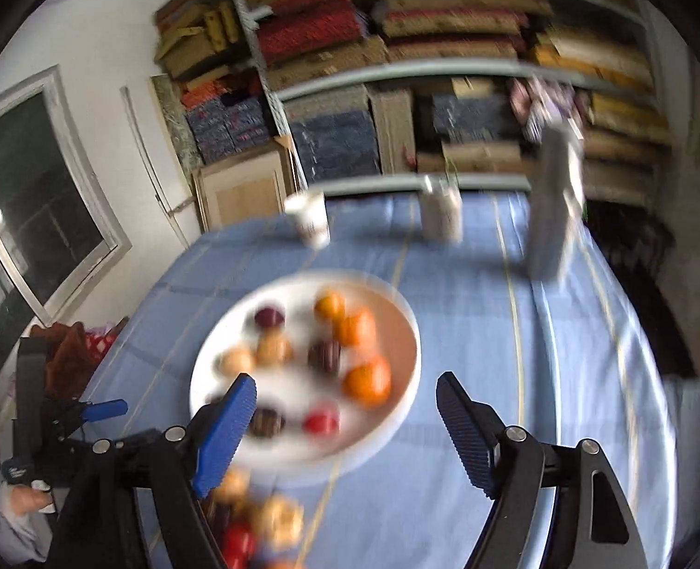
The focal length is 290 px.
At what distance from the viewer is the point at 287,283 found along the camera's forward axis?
376mm

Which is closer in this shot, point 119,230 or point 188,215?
point 119,230

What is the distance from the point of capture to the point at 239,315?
357 mm

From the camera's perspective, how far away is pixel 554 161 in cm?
22.6

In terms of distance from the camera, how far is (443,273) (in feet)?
1.244

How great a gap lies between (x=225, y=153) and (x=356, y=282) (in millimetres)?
1477

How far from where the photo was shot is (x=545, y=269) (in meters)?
0.302

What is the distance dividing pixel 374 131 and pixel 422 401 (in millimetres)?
1200

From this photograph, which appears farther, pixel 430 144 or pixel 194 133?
pixel 194 133

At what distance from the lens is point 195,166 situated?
1430mm

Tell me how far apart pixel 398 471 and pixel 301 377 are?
14.2 centimetres

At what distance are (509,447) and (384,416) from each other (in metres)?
0.171

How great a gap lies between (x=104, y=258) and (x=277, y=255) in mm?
1222

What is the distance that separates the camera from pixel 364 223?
52.9 cm

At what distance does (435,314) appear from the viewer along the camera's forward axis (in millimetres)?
327

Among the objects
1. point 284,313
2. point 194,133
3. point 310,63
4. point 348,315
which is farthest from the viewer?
point 194,133

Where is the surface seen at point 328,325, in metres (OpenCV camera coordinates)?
(-0.025, 0.049, 0.340)

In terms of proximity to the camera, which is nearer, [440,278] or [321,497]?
[321,497]

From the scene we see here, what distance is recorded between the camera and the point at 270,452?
22.5 centimetres

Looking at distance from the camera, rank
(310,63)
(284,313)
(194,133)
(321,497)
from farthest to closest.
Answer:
(194,133)
(310,63)
(284,313)
(321,497)

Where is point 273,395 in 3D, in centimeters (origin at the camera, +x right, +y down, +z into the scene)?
(-8.1, 11.8, 28.0)

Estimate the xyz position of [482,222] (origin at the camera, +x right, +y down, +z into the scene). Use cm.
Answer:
(23.0, -11.0, 45.4)

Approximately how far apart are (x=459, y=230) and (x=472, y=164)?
2.867 feet
